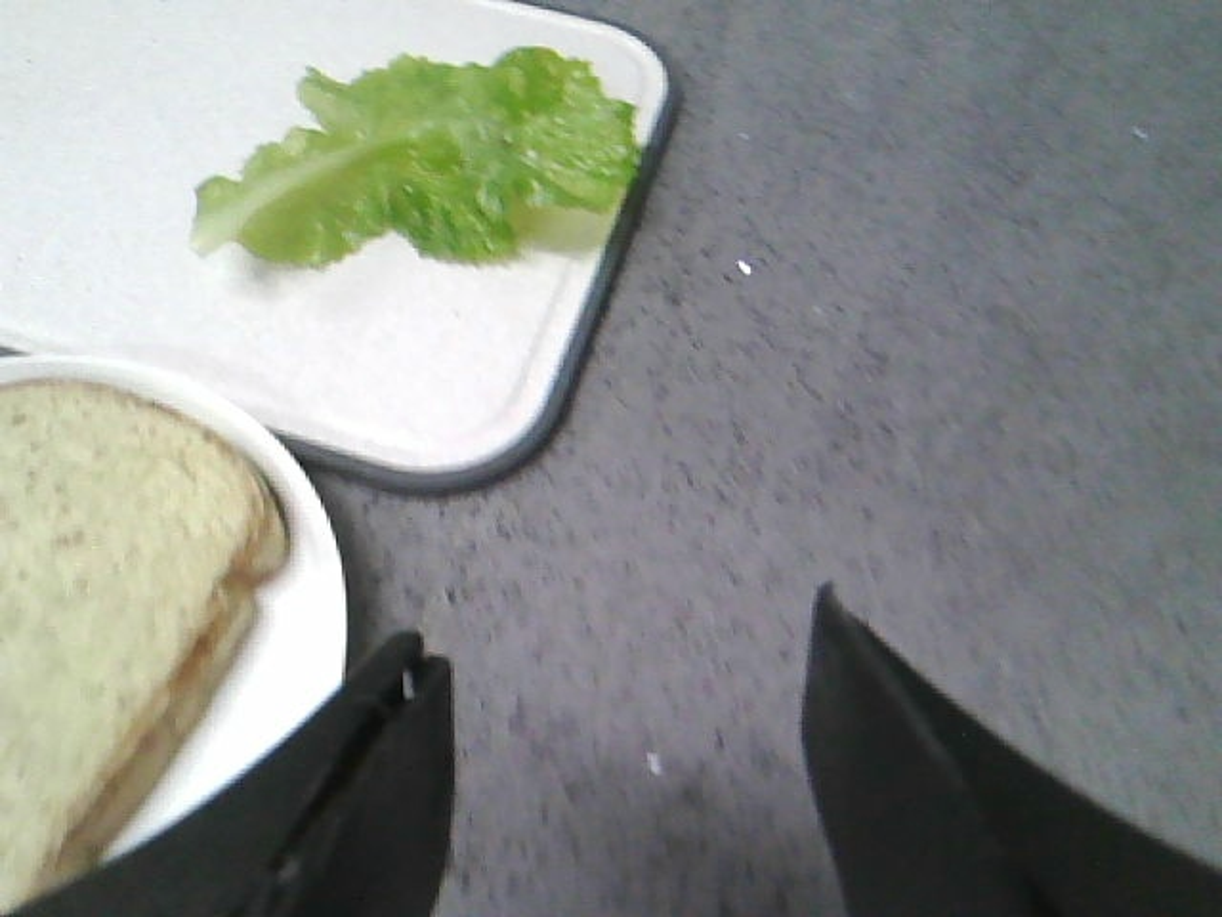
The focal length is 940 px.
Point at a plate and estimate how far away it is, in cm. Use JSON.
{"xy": [287, 669], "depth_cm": 24.4}
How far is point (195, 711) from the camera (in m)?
0.231
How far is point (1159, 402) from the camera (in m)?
0.335
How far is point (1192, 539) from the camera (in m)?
0.304
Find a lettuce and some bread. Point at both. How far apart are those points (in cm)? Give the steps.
Lettuce: pixel (430, 151), depth: about 33.9 cm
Bread: pixel (142, 533), depth: about 24.1 cm
Difference across the image: about 13.8 cm
Depth difference = 33.9 - 24.1 = 9.8 cm
Straight-line distance = sqrt(difference across the image^2 + depth difference^2) = sqrt(13.8^2 + 9.8^2) = 16.9 cm
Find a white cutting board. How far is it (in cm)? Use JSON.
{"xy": [401, 362], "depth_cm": 30.8}
